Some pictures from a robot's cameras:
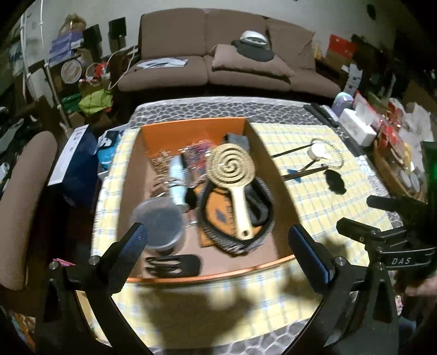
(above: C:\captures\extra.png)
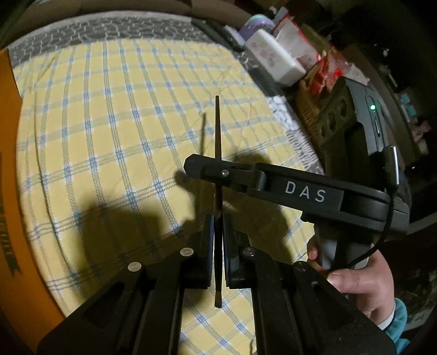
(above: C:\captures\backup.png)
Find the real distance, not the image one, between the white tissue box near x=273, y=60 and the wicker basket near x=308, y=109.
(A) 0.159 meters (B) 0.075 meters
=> A
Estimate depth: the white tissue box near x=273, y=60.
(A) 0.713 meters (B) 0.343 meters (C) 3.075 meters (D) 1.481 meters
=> B
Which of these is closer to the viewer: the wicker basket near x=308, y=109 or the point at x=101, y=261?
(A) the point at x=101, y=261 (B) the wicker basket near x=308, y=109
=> A
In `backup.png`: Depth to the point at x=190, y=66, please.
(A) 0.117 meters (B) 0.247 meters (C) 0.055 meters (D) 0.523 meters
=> B
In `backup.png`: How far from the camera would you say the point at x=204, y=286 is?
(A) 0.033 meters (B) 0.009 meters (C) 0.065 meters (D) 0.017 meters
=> C
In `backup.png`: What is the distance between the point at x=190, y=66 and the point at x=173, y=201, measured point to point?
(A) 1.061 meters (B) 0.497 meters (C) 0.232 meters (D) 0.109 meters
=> C
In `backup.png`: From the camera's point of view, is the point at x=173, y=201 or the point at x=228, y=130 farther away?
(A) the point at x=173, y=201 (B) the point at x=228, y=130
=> B
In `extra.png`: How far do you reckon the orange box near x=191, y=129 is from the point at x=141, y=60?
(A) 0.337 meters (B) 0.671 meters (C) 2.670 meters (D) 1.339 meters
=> D
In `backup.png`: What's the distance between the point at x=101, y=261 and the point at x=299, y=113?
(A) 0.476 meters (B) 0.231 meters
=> A
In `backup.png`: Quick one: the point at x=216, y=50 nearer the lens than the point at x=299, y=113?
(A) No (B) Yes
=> B
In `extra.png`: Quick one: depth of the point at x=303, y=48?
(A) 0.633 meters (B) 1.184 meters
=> B
